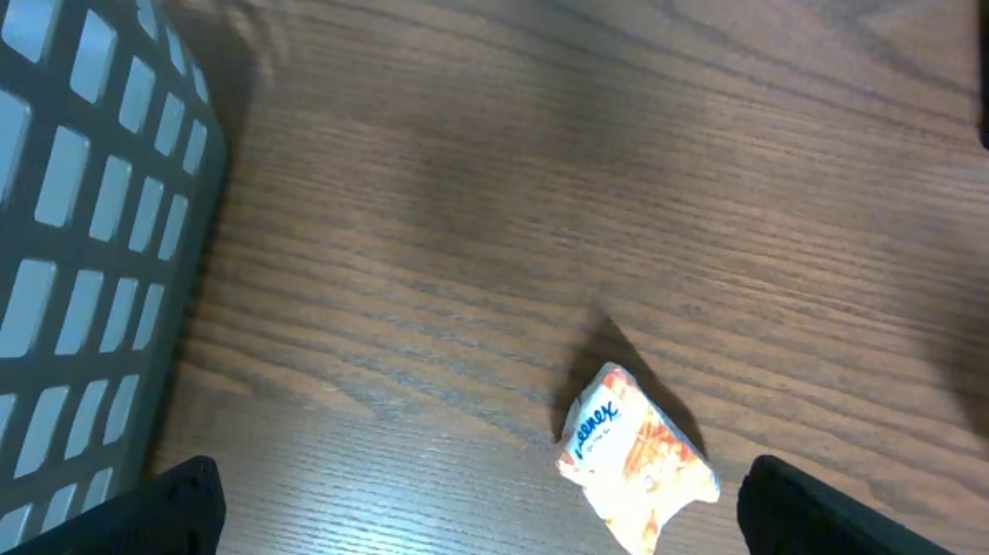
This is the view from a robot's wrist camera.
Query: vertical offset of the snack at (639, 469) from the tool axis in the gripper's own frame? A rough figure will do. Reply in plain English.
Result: In gripper coordinates, the vertical correction needed to align with the snack at (639, 469) is 8 cm down.
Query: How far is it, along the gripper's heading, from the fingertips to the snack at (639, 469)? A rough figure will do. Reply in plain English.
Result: The remaining forward travel before the fingers are even with the snack at (639, 469) is 9 cm.
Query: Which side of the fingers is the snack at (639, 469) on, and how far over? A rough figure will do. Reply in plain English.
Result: For the fingers to line up with the snack at (639, 469), the hand should shift 6 cm to the right.
